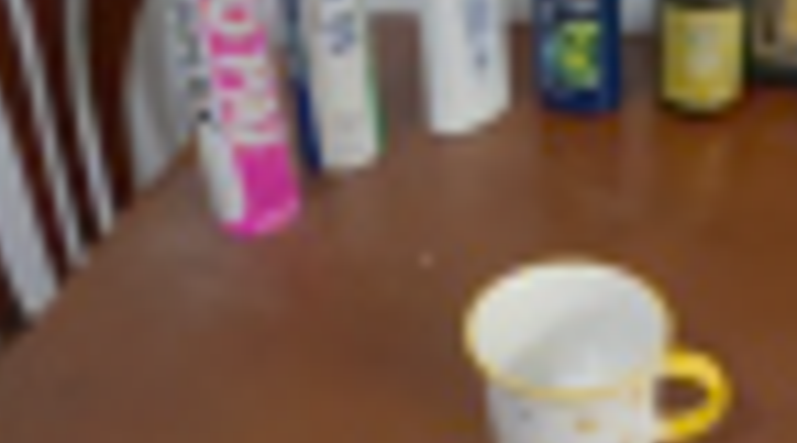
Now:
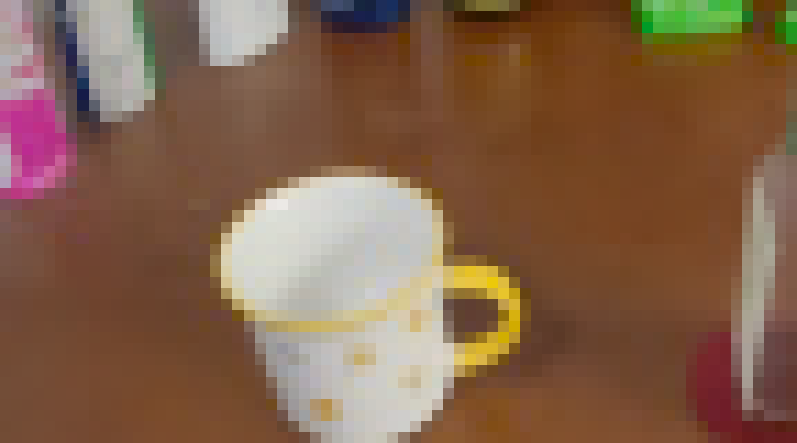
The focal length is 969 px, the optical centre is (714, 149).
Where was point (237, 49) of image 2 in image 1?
[459, 120]
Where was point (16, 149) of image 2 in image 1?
[248, 192]
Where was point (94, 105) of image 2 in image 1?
[321, 158]
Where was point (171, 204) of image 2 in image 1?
[394, 258]
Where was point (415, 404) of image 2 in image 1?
out of view
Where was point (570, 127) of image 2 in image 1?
[764, 227]
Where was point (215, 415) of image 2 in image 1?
out of view
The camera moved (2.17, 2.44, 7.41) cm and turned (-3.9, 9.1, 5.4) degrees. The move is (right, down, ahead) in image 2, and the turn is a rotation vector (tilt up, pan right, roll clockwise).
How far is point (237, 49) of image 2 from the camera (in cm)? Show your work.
Same point in image 1: (459, 120)
Lens distortion: too large to triangulate
Depth: about 65.1 cm
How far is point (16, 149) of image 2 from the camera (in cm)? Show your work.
Same point in image 1: (248, 192)
Lens distortion: too large to triangulate
Depth: about 49.4 cm
